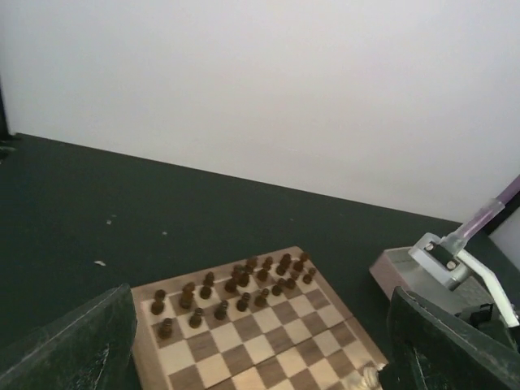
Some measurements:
Compared with the fingertips, the board located at (304, 341) sits off to the side by 5.1 cm right.
In the end effector frame, the vertical misalignment between the approach axis and the board located at (304, 341) is 27.1 cm down.
Ignoring sideways offset, the board located at (304, 341) is ahead of the fingertips along the gripper's pointing direction by 21.5 cm.
